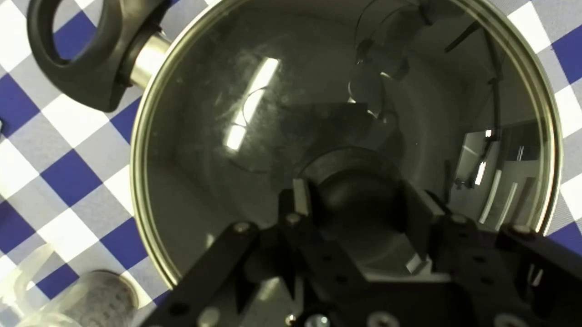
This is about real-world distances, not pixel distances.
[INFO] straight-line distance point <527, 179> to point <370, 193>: 0.12 m
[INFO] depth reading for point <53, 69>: 0.19 m
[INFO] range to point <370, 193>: 0.15 m
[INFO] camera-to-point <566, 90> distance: 0.29 m
